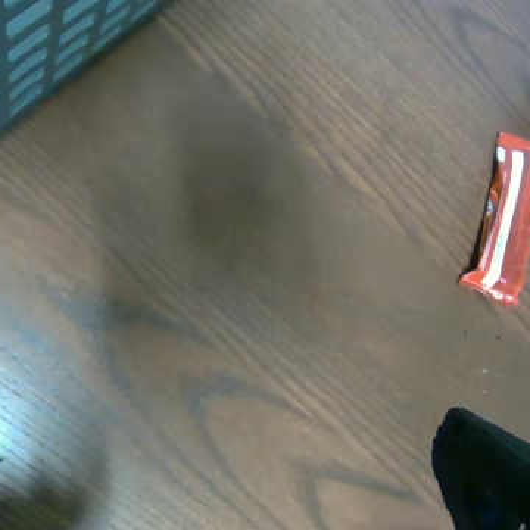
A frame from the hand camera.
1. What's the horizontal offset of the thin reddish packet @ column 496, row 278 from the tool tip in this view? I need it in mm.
right: 269
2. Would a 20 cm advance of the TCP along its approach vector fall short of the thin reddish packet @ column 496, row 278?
Yes
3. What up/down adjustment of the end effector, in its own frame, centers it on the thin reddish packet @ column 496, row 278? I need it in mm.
down: 131
